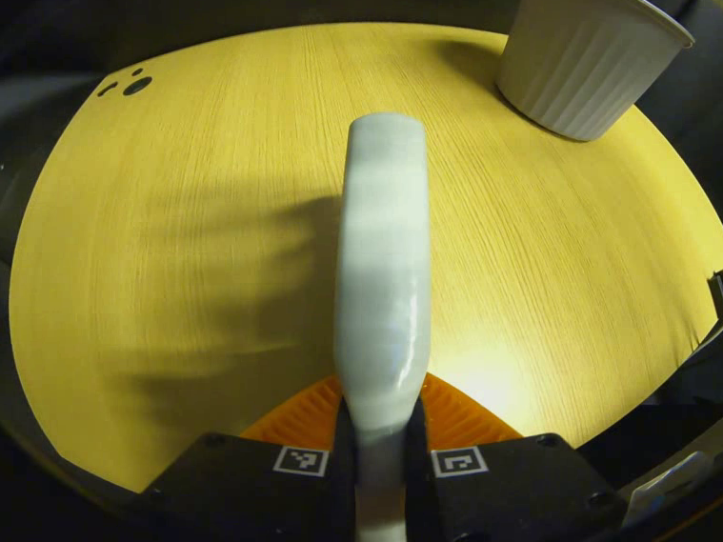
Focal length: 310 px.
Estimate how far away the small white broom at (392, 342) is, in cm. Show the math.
Physical span ≈ 3.2 cm
Edges: (334, 342), (430, 342)
Span in the image = 430 − 334 = 96 px
Distance from the camera = focal length × physical span ÷ span in the image = 310 × 3.2 ÷ 96 = 10.3 cm
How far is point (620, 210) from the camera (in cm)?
25.3
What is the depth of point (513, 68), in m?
0.272
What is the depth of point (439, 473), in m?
0.059
